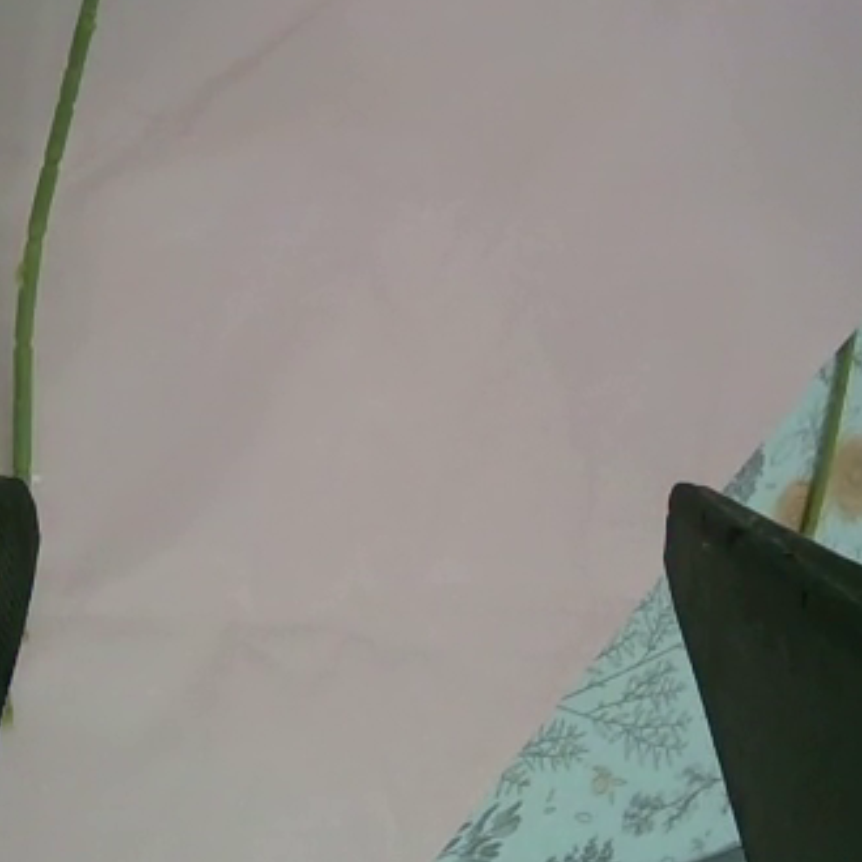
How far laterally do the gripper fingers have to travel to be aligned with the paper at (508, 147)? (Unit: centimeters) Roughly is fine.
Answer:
right by 6
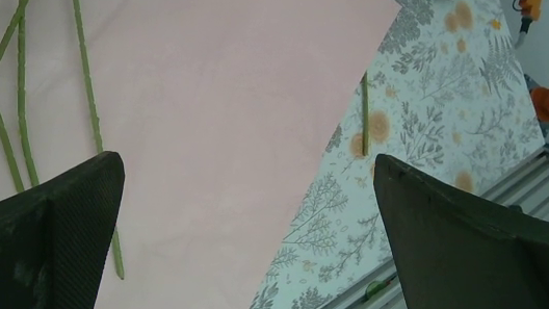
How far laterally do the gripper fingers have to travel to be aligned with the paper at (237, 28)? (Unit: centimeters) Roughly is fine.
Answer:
left by 1
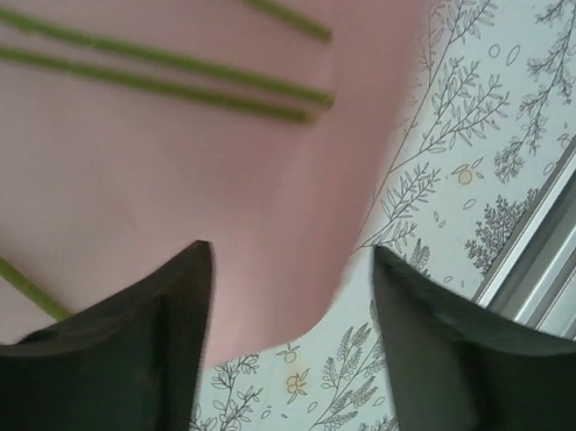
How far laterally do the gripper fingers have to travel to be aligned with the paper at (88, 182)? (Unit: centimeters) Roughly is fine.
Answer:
left by 8
